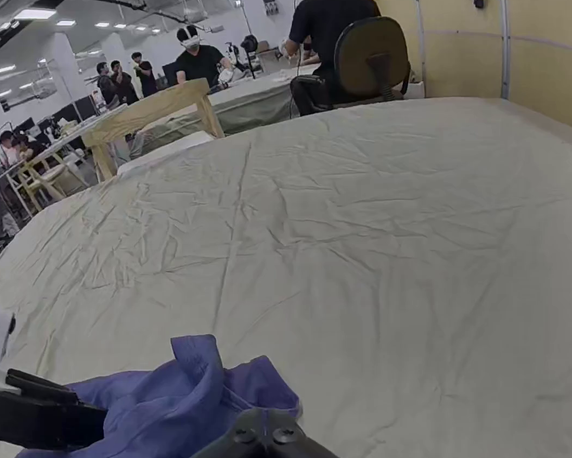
Does the camera see the point at (x=435, y=50) from a shorter distance than the point at (x=252, y=68)? True or false?
Answer: True.
Give the depth of the point at (x=249, y=48) relative to the camera. [centimetres] Use a full sentence.
Answer: The point at (x=249, y=48) lies at roughly 490 cm from the camera.
distance camera the point at (x=431, y=38)
[centimetres] Use a full sentence.
Answer: Seen from the camera, the point at (x=431, y=38) lies at a depth of 183 cm.
depth check: the point at (x=276, y=241) vs the point at (x=271, y=193), which is farther
Use a full sentence.
Answer: Of the point at (x=276, y=241) and the point at (x=271, y=193), the more distant from the viewpoint is the point at (x=271, y=193).
What's the range from the camera to the point at (x=386, y=198) (centimetres)? Use a full sentence.
Answer: The point at (x=386, y=198) appears at a camera distance of 47 cm.
The point at (x=249, y=48) and the point at (x=431, y=38): distance (centimetres)? Use a full sentence.
Answer: Between the point at (x=249, y=48) and the point at (x=431, y=38), the distance is 393 cm.
